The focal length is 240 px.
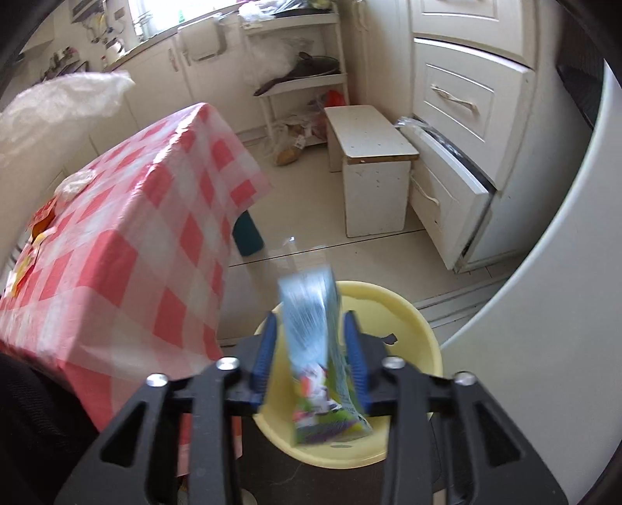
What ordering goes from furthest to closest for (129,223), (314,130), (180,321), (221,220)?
(314,130)
(221,220)
(180,321)
(129,223)

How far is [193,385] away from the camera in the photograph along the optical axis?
0.065 metres

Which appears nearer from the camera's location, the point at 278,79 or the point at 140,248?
the point at 140,248

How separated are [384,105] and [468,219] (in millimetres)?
504

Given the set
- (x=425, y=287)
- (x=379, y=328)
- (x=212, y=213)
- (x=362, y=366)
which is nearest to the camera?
(x=362, y=366)

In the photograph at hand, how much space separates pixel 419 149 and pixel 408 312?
394 millimetres

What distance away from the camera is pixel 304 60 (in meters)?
0.705

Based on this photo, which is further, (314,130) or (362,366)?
(314,130)

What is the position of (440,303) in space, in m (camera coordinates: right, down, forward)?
(0.318, 0.104, 0.515)

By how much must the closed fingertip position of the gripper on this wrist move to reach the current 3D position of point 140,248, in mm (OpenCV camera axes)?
(-157, -48, 50)

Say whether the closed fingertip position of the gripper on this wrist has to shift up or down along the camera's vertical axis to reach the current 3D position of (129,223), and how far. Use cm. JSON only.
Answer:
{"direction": "up", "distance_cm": 7.0}

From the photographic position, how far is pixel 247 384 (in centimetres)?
6.8

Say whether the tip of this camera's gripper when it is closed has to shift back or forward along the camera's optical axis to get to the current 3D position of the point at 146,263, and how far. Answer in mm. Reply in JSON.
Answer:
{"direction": "forward", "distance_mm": 59}

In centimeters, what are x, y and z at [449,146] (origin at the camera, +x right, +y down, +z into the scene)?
(28.7, -23.7, 39.0)

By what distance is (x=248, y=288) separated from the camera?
61.5cm

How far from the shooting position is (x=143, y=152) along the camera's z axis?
0.870 feet

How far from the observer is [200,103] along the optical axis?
36.1 centimetres

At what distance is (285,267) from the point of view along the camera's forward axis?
63.9 centimetres

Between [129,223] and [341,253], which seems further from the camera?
[341,253]

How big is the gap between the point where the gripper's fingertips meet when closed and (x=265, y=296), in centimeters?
48.2

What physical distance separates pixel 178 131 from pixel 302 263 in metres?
0.449

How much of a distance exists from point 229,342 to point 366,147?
0.555m

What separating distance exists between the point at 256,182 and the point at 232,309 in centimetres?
32.0

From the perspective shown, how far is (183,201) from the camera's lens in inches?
10.66

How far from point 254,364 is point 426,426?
0.194ft

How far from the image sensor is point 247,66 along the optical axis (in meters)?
0.680

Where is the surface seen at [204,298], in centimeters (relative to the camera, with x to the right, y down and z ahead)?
(-15.1, 5.3, 31.6)
